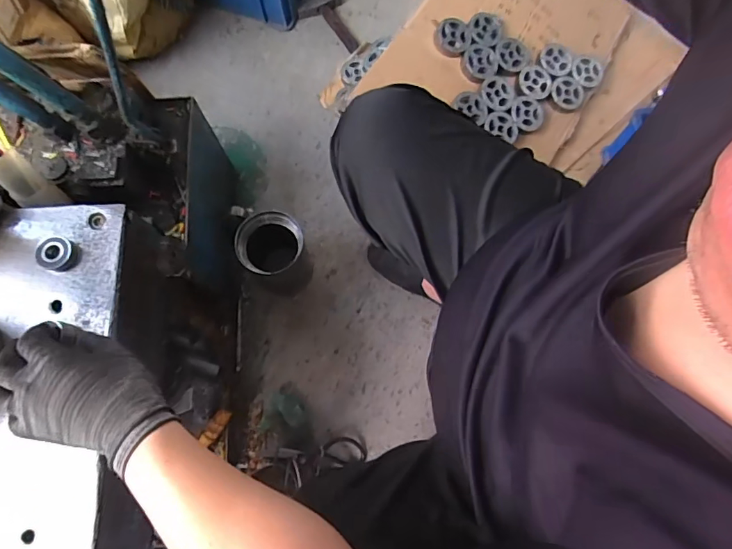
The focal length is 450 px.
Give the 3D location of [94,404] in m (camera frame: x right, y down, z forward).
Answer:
(-0.241, 0.115, 0.400)

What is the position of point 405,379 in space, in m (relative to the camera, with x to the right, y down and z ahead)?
(0.080, 0.212, 0.913)

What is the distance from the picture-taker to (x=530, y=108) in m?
1.010

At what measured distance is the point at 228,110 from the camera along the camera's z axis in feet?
3.561

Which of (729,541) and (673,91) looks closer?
(729,541)

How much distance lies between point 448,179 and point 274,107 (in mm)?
734

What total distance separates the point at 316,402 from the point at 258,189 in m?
0.489

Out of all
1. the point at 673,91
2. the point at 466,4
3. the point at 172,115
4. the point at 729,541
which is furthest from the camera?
the point at 466,4

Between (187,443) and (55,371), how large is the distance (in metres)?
0.133

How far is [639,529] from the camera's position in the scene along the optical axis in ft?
0.671

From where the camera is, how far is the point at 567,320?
0.313 m

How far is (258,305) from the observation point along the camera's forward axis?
0.941m

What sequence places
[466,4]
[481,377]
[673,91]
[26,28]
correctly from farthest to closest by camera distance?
[466,4], [26,28], [481,377], [673,91]

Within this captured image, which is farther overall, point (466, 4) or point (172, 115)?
point (466, 4)

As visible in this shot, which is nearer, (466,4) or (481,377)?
(481,377)

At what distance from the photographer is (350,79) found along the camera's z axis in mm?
1093

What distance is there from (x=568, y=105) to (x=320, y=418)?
34.87 inches

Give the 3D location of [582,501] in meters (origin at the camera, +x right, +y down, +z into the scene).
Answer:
(0.119, 0.125, 0.248)

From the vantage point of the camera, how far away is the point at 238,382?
88.3 cm

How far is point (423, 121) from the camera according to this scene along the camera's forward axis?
489 millimetres

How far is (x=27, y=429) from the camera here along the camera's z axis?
1.347 feet

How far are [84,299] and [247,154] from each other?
643 millimetres

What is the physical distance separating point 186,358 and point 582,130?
1002 millimetres
